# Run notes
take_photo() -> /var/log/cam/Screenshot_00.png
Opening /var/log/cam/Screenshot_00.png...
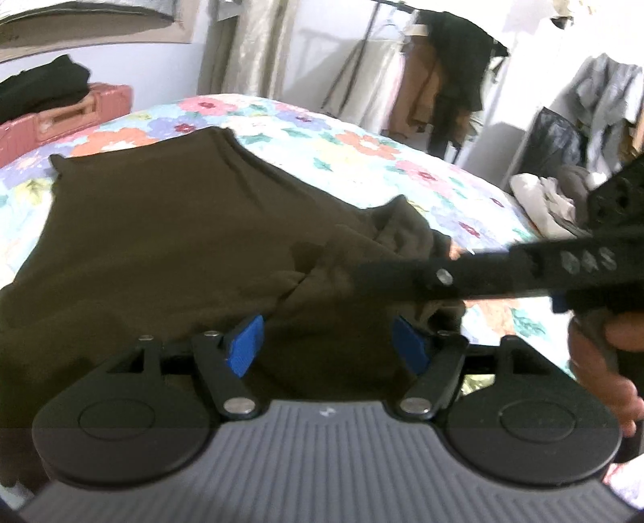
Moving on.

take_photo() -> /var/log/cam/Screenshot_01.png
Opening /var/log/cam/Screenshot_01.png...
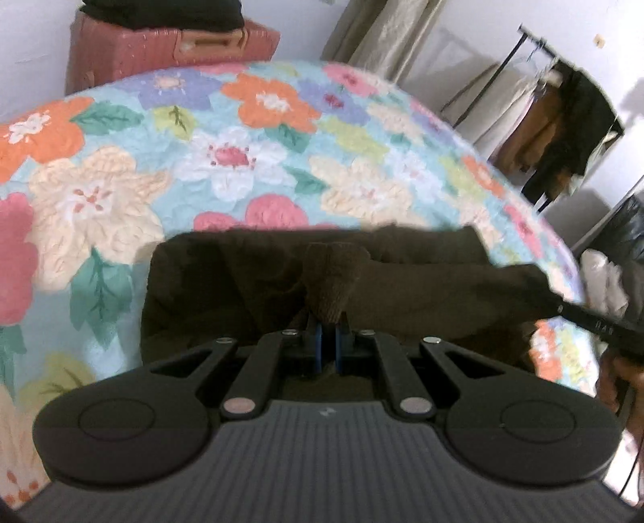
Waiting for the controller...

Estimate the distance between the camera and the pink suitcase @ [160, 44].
35.1cm

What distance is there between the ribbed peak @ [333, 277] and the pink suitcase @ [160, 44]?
48.9cm

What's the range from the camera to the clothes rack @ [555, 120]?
83.6cm

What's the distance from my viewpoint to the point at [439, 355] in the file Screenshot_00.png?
8.3cm

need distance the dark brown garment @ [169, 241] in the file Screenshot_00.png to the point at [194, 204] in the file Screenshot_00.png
7.1cm

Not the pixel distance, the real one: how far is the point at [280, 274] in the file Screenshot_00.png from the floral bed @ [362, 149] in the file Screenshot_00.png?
52.6cm

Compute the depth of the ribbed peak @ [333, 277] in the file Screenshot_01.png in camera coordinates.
15.8cm

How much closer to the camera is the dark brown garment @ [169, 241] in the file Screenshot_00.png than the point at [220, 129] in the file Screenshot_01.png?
8.2cm

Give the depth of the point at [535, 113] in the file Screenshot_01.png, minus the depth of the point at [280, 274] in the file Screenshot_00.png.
59.8cm

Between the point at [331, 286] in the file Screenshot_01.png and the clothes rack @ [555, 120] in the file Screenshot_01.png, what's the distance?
124.1cm

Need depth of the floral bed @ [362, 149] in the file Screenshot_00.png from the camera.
69.6cm

